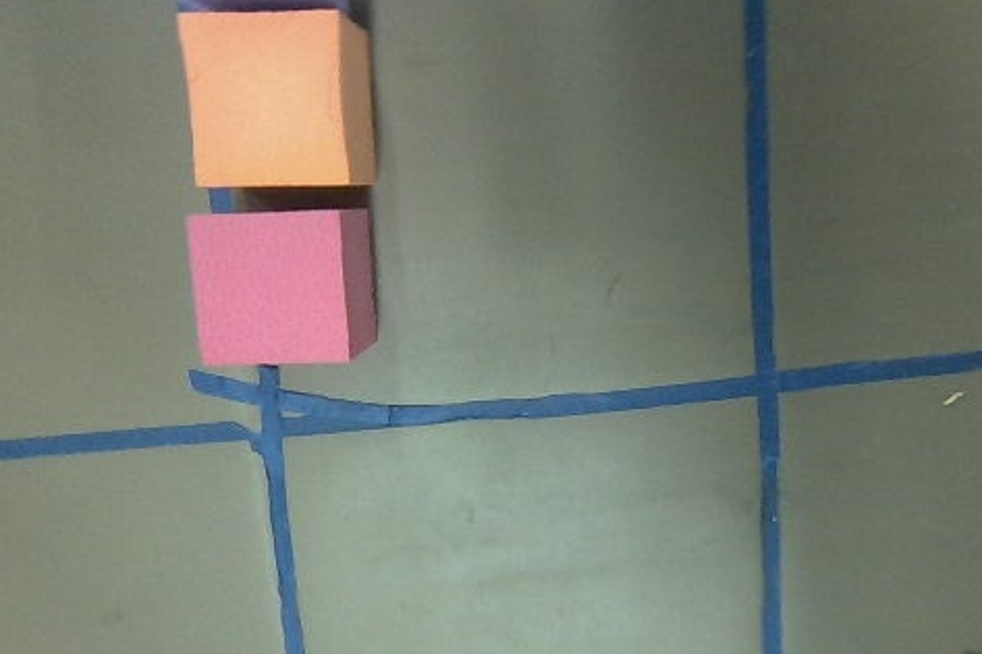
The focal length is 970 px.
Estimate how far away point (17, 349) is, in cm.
43.9
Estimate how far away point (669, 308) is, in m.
0.443
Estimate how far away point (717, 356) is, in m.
0.449
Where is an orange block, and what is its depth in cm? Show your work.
Position in the image: (279, 79)
Edge pixels: (189, 101), (369, 97)
Size in the image = √((369 - 189)² + (101 - 97)²) = 180 px
Actual size ≈ 7.0 cm
Distance from the camera = focal length · actual size / size in the image = 970 · 7.0 / 180 = 37.7 cm
